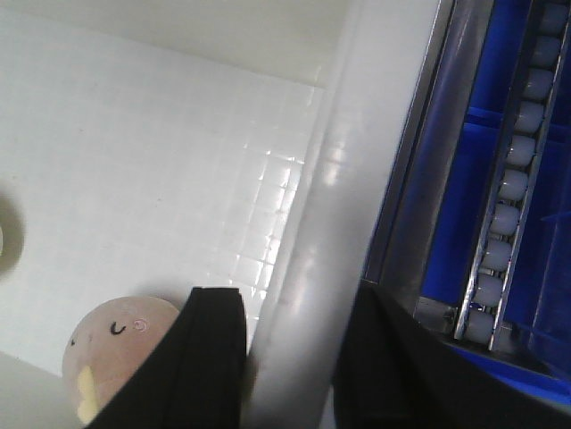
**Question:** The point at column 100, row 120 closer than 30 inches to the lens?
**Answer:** Yep

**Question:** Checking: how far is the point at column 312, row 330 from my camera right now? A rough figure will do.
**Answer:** Approximately 3 inches

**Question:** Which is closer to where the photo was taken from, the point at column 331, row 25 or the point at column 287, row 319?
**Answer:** The point at column 287, row 319

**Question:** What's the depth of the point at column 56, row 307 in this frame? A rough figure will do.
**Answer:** Approximately 13 inches

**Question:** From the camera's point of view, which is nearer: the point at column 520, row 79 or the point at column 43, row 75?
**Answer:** The point at column 43, row 75

